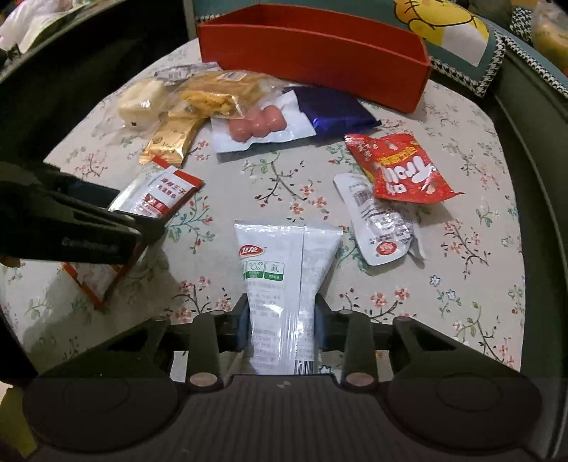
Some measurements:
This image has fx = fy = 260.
Query: How far is the open red box at 312,60 located from the green label at 274,275?
[A] 6.0 centimetres [B] 25.2 centimetres [C] 2.9 centimetres [D] 12.3 centimetres
Result: B
Query: Distance of the open red box at 312,60 from the lens?
[A] 16.1 centimetres [B] 25.0 centimetres
Result: B
Query: What distance is there between the spot at 469,309 and the spot at 100,73?
[A] 32.6 centimetres [B] 7.5 centimetres [C] 67.9 centimetres [D] 15.7 centimetres
Result: C
